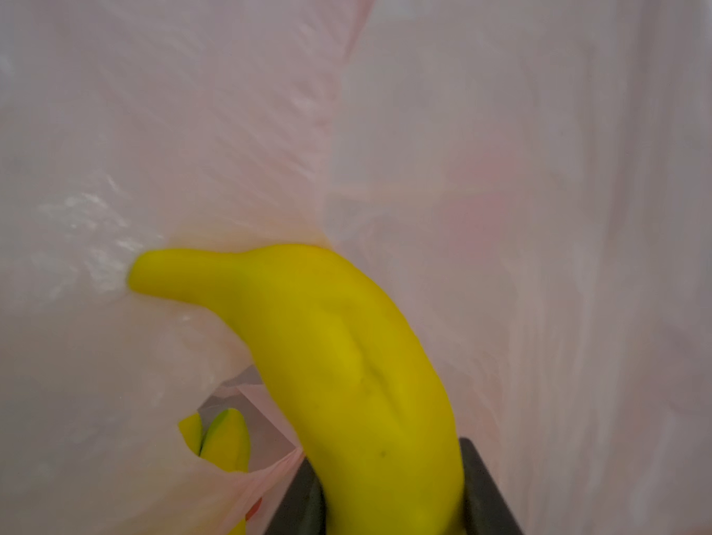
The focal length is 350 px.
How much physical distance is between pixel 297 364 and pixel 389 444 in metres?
0.023

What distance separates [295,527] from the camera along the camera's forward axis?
0.066 meters

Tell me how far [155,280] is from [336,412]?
0.055 metres

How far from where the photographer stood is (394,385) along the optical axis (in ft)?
0.228

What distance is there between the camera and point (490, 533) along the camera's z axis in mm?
64

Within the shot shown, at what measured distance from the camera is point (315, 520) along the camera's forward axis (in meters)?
0.069

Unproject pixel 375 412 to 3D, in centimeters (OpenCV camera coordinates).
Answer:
(0.4, 2.6, 6.7)

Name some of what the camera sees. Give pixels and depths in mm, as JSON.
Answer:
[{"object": "banana", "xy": [341, 353], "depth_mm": 71}]

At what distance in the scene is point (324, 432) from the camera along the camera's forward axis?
0.070m

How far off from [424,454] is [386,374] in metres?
0.016

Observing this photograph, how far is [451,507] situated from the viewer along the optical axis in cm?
7.2

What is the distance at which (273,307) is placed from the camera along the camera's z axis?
75mm

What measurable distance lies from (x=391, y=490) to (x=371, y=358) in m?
0.022

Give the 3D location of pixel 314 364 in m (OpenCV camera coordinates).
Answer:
(-0.008, 0.018, 0.071)

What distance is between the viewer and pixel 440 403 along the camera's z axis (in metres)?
0.076
